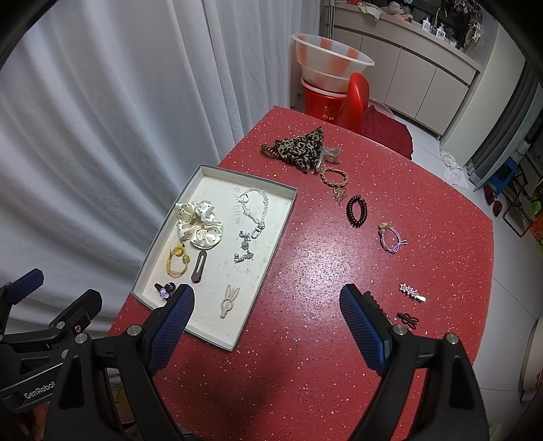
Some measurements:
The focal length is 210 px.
the leopard scrunchie at (300, 147) camera range: 410 mm
the spot at pixel (240, 390) distance from viewpoint: 264 mm
the small black clip at (407, 319) depth value: 284 mm
viewer distance to the grey tray at (271, 242): 360 mm
shallower of the star clip at (412, 291) and the red chair at (356, 98): the star clip
